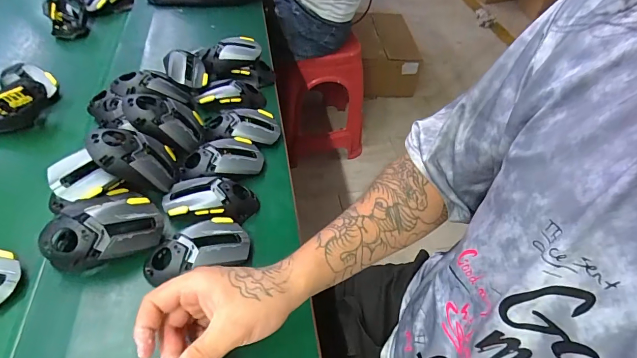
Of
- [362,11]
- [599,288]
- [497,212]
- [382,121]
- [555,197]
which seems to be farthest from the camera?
[382,121]

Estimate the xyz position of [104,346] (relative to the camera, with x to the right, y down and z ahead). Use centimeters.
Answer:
(-21.4, 16.7, 36.6)

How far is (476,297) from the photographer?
302mm

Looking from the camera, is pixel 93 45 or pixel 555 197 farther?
pixel 93 45

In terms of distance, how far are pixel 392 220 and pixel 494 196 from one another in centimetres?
12.2

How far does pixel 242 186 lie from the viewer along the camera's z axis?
0.511 m

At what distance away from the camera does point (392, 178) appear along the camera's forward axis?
16.38 inches

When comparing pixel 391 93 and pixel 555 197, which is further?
pixel 391 93

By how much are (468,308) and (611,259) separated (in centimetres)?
13.4

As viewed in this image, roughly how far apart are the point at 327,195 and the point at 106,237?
106.3 centimetres

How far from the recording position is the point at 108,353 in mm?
364

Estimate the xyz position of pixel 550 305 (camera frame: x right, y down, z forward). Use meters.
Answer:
(0.152, 0.083, 0.240)

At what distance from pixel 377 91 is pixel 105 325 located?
1.509 m

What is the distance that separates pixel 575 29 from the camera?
0.780ft

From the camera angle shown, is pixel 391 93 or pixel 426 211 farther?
pixel 391 93

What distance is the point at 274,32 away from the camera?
3.624 ft

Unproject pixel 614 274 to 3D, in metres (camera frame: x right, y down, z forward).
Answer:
(0.169, 0.055, 0.209)

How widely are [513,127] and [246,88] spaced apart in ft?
1.494

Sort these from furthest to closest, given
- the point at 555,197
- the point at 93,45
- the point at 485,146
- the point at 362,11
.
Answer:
the point at 362,11, the point at 93,45, the point at 485,146, the point at 555,197

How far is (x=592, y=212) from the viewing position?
21.0cm

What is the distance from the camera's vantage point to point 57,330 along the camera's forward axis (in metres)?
0.366

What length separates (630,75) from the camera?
21.1 centimetres

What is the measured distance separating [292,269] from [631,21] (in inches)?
11.68
